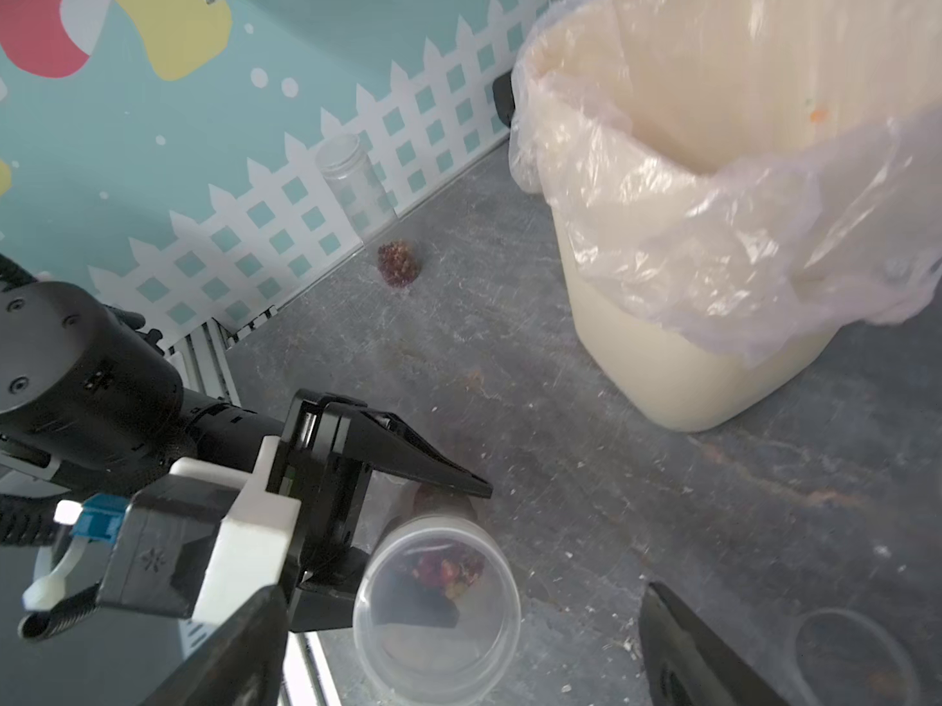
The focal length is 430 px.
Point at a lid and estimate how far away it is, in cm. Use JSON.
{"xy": [438, 606], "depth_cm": 13.8}
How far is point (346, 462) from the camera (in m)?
0.216
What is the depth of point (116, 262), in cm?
56.8
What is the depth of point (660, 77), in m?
0.303
